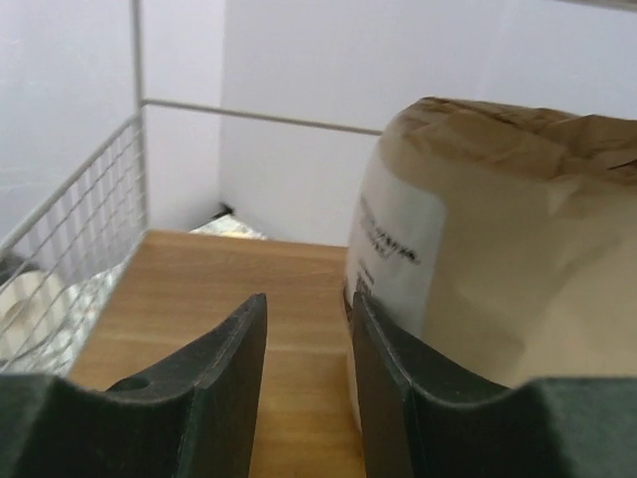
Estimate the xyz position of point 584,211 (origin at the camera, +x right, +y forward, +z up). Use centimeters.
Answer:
(6.3, 10.4, 0.7)

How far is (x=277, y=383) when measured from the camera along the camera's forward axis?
0.587 ft

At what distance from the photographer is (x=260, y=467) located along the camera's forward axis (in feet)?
0.485

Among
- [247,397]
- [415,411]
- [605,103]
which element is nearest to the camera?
[415,411]

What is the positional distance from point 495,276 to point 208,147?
0.655 meters

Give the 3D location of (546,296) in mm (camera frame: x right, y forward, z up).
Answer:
(58, 111, -15)

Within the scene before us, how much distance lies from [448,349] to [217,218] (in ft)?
2.221

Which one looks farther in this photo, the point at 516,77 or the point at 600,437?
the point at 516,77

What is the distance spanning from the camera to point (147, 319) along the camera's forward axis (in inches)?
7.88

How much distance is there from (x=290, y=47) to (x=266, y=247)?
41.4 centimetres

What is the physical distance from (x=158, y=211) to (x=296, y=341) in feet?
1.759

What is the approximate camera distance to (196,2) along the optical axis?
0.576 m

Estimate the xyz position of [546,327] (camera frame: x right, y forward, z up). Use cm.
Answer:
(5.9, 11.2, -2.3)

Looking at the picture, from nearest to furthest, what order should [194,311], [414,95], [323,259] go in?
[194,311] < [323,259] < [414,95]

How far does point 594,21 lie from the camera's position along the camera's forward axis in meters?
0.403

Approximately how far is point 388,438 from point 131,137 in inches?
23.06

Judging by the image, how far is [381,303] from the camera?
13.3 cm

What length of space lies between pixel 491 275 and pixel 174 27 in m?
0.579

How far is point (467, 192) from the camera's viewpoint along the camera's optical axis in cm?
11.1

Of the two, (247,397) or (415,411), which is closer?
(415,411)

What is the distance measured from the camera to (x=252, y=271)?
0.241m

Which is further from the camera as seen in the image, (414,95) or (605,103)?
(414,95)

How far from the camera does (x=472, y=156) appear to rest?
4.48 inches
